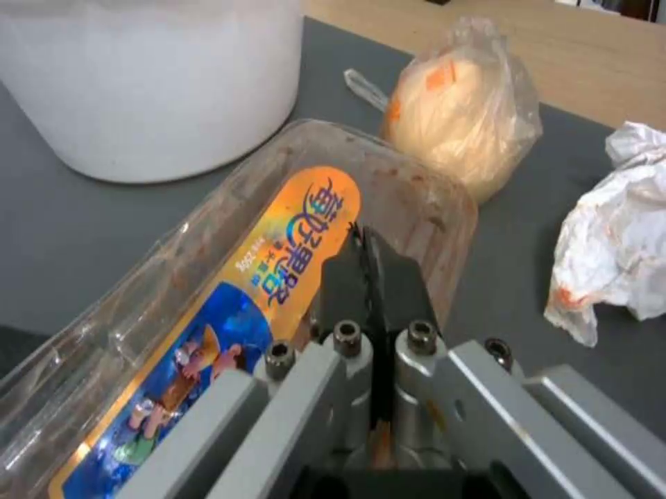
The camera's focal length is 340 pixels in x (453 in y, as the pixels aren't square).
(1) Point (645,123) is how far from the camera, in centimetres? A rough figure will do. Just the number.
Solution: 28
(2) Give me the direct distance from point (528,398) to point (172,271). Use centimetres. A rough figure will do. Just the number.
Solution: 16
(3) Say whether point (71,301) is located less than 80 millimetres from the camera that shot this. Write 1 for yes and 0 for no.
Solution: 0
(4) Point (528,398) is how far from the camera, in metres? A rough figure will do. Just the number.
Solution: 0.07
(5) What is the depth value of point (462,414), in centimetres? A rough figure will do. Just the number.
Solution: 8
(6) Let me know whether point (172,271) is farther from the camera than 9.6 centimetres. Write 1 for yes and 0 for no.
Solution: 1
